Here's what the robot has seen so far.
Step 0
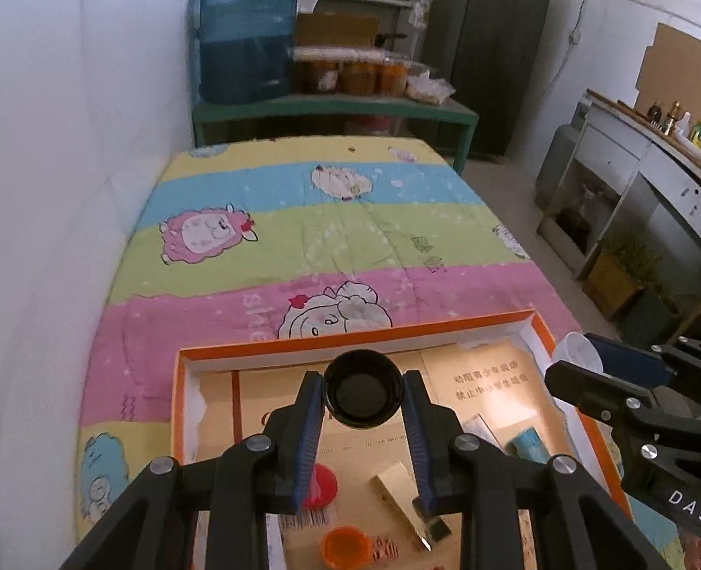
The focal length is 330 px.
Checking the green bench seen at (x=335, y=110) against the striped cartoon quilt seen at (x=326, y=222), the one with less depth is the striped cartoon quilt.
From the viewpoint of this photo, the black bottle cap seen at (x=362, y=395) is 11.6 centimetres away.
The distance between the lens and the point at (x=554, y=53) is 139.1 centimetres.
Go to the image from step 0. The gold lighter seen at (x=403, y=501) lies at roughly 15.9 centimetres from the camera.
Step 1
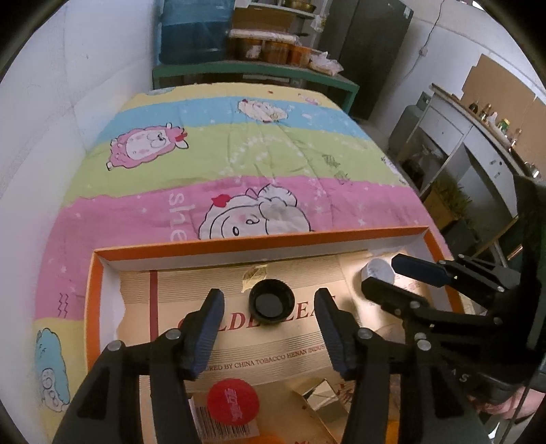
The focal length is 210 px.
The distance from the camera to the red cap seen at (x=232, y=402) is 8.7 centimetres.
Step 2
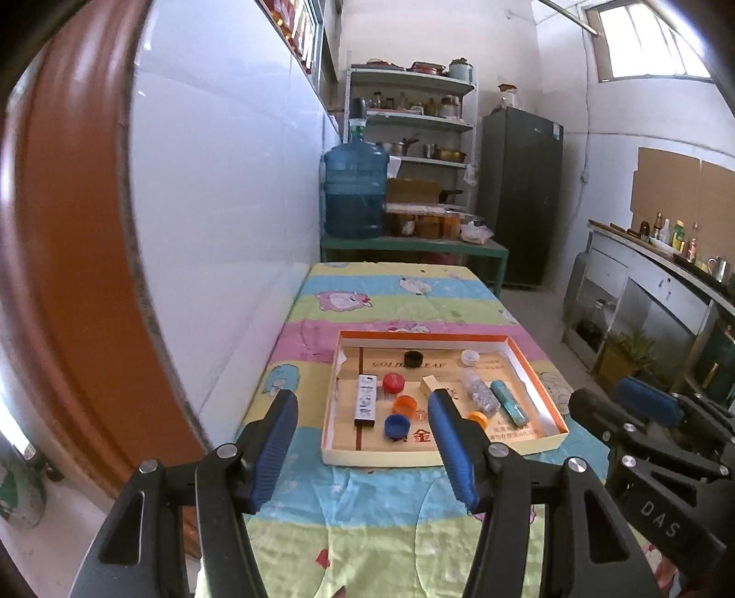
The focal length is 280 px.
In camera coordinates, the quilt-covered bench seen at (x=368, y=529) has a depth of 19.7 centimetres.
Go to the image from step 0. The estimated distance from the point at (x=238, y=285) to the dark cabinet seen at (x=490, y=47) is 198.6 centimetres.
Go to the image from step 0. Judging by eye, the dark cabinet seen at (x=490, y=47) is 139.1 centimetres from the camera.
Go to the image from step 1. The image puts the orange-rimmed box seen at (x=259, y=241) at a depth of 13.5 centimetres.
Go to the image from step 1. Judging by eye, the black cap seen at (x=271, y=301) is 13.9 centimetres from the camera.
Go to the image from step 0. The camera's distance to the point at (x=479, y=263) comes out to 35.3 centimetres.
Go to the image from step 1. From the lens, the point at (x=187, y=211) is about 17.2 centimetres away.
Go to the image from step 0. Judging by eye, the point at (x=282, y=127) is 93.7 centimetres from the camera.
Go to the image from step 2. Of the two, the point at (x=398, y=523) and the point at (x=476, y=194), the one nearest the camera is the point at (x=398, y=523).
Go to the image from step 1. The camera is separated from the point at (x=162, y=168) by 19.8 centimetres.
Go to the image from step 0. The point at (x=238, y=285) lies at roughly 29.6 centimetres from the camera.
